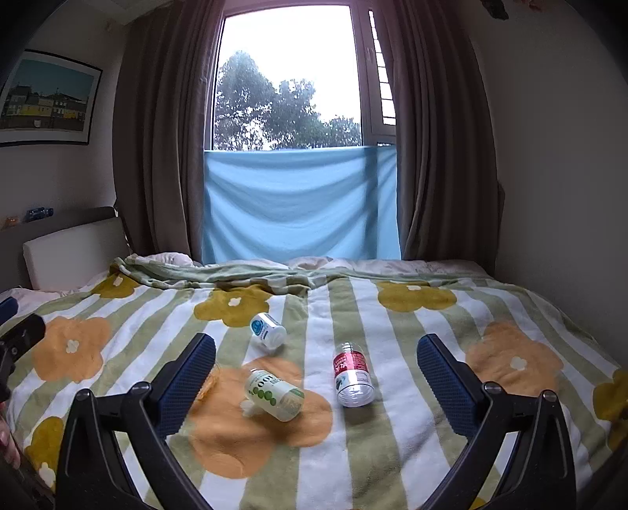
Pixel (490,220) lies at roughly 97.4 cm from the camera.
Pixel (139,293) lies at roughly 71.6 cm from the camera.
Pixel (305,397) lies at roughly 38.6 cm from the camera.
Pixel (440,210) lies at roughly 103.3 cm from the camera.
